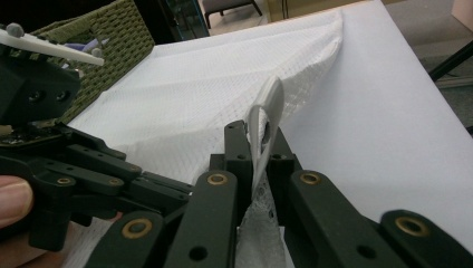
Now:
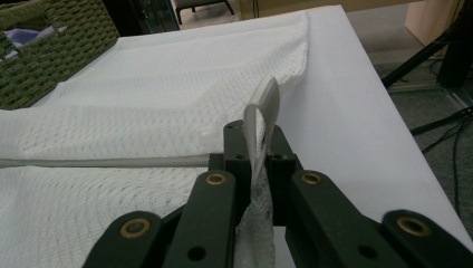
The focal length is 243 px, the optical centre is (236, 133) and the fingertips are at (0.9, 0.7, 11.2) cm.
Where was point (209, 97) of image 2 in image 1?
[240, 101]
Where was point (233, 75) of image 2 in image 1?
[264, 78]
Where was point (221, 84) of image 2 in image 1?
[252, 87]
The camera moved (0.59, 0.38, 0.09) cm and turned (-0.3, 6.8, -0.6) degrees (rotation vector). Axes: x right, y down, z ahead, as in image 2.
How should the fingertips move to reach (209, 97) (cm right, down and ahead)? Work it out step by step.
Same point in image 1: (240, 101)
Lens distortion: small
Without the rotation = (240, 101) rotated by (0.3, -6.8, 0.6) degrees = (211, 99)
Parallax in x = 211 - 209 = 2 px, too small to triangulate
Depth: about 24.3 cm
Right of the camera = (x - centre x) * depth / focal length = (209 - 236) * 24.3 / 243 = -2.7 cm
Down from the camera = (y - centre y) * depth / focal length = (97 - 133) * 24.3 / 243 = -3.6 cm
From the fingertips = (right, down, depth) - fingertips = (-2.7, -3.6, 24.3) - (0.9, 0.7, 11.2) = (-3.6, -4.3, 13.1) cm
Between the fingers? no
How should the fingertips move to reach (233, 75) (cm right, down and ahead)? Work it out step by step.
Same point in image 1: (264, 78)
Lens distortion: small
Without the rotation = (264, 78) rotated by (0.3, -6.8, 0.6) degrees = (236, 77)
Parallax in x = 236 - 233 = 3 px, too small to triangulate
Depth: about 27.2 cm
Right of the camera = (x - centre x) * depth / focal length = (233 - 236) * 27.2 / 243 = -0.3 cm
Down from the camera = (y - centre y) * depth / focal length = (75 - 133) * 27.2 / 243 = -6.5 cm
From the fingertips = (right, down, depth) - fingertips = (-0.3, -6.5, 27.2) - (0.9, 0.7, 11.2) = (-1.2, -7.2, 16.0) cm
Between the fingers? no
